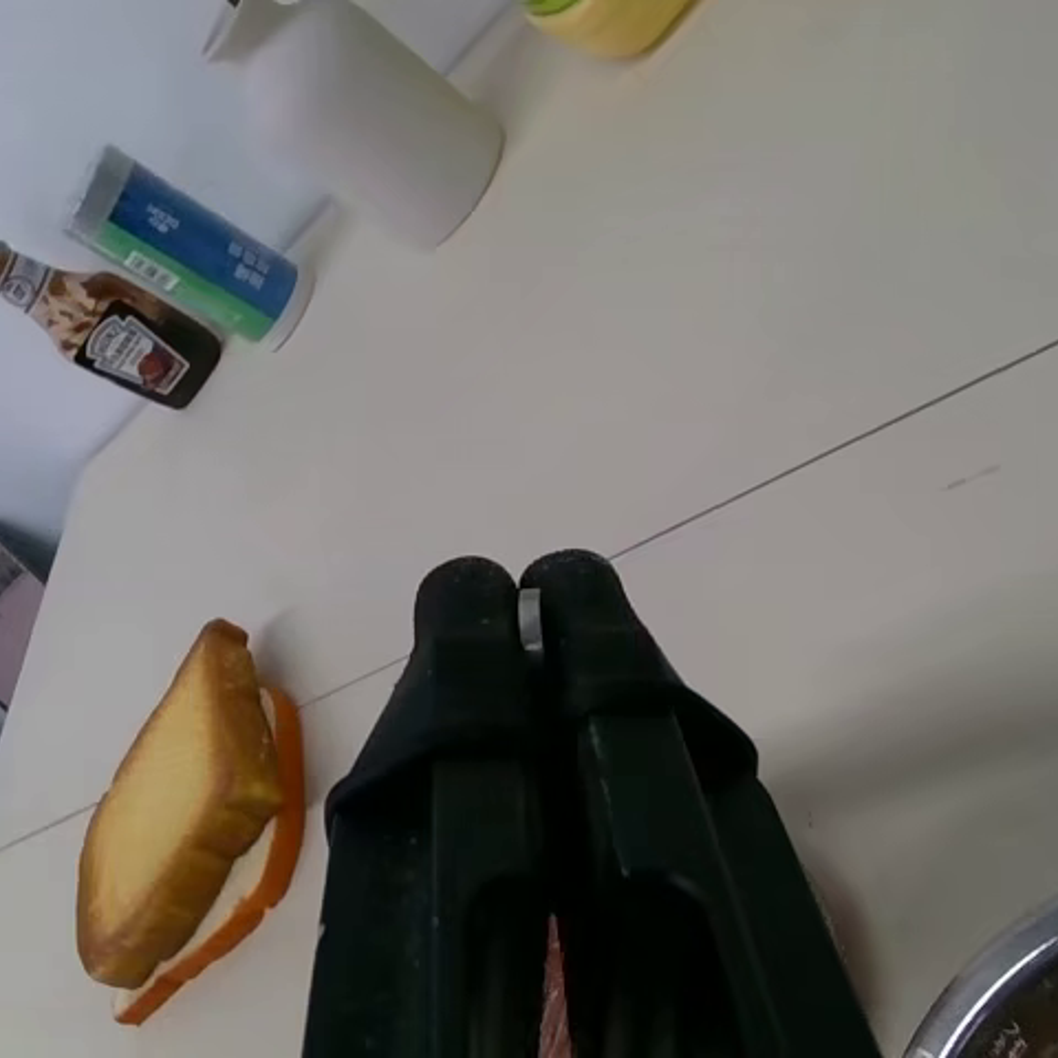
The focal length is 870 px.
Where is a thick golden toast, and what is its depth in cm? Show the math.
Position in the image: (195, 794)
Endpoints: (86, 970), (259, 689)
Span in pixels = sqrt((259 - 86)^2 + (970 - 689)^2) = 330 px
Real span ≈ 13.5 cm
Depth = focal length * real span / span in pixels = 870 * 13.5 / 330 = 35.6 cm
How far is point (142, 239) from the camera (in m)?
0.509
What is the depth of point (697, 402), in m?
0.265
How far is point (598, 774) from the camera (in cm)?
6.2
